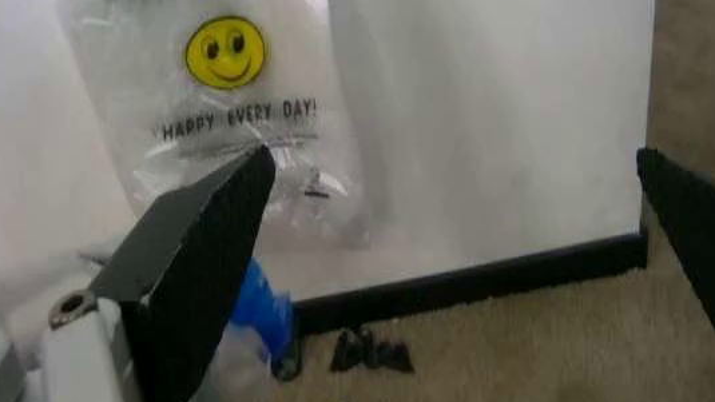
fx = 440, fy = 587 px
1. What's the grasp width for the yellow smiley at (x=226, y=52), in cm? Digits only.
9.0
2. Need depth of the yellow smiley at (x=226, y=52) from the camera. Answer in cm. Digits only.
47.7
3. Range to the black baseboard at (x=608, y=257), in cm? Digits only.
65.1
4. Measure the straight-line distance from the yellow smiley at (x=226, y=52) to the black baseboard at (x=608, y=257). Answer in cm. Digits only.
56.7
